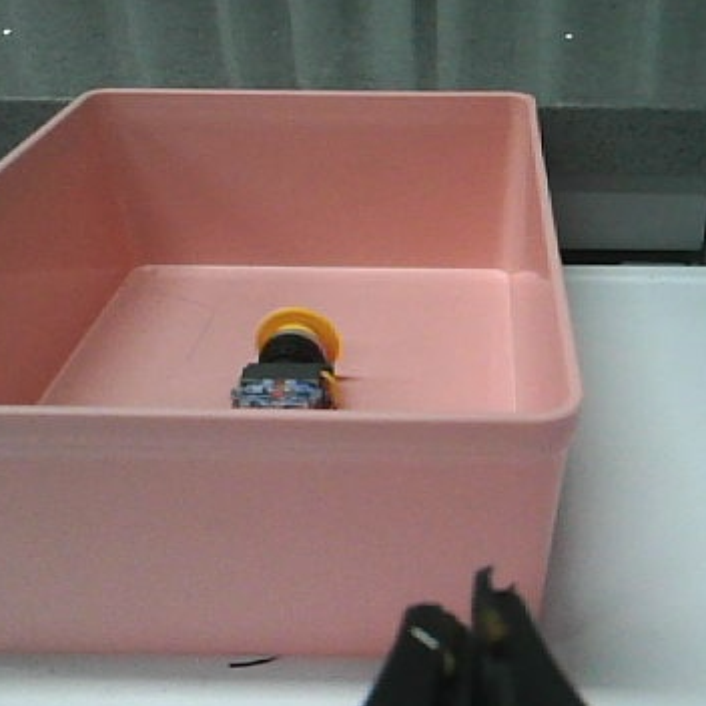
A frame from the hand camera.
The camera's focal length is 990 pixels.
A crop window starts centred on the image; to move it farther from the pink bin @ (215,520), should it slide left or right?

right

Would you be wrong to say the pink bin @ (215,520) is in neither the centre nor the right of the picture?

no

